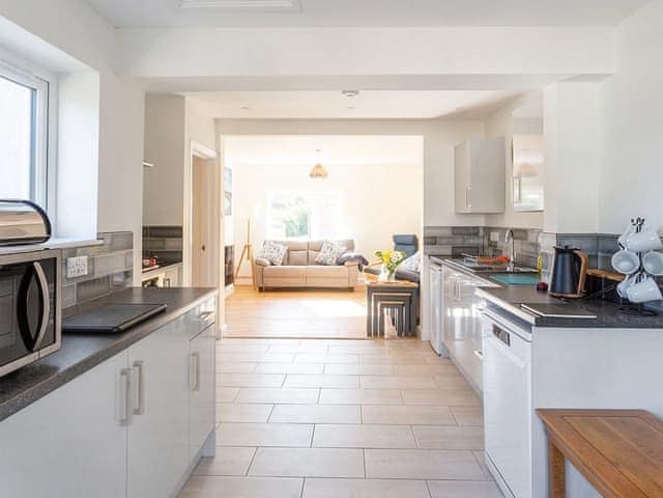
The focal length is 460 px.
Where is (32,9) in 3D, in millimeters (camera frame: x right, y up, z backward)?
(-1241, 991, -1893)

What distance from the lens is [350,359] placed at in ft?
13.7

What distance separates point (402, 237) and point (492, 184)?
4279 mm

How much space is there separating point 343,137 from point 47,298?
444 centimetres

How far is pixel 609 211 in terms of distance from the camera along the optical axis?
8.48 ft

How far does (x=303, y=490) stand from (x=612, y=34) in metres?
2.88

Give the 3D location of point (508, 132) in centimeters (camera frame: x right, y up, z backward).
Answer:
(162, 107, -418)

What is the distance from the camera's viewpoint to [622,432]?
1.60 m

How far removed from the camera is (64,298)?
6.66ft

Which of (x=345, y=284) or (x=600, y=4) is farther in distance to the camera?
(x=345, y=284)

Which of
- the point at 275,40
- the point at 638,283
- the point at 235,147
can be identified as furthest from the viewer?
the point at 235,147

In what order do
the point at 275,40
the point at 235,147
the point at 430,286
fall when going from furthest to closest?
the point at 235,147 > the point at 430,286 > the point at 275,40

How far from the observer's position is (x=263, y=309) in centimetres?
652

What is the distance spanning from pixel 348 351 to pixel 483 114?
273 cm

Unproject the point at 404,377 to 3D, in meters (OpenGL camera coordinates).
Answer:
(0.59, -1.04, -3.71)

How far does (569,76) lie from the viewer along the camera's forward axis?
2.57 meters

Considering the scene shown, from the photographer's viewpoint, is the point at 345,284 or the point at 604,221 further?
the point at 345,284

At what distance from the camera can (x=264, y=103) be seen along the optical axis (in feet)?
13.7

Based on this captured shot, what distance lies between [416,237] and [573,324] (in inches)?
276

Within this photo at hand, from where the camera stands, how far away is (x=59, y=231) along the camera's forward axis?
238 cm

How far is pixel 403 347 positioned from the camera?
4.60 meters

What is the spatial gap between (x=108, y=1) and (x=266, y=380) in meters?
2.71
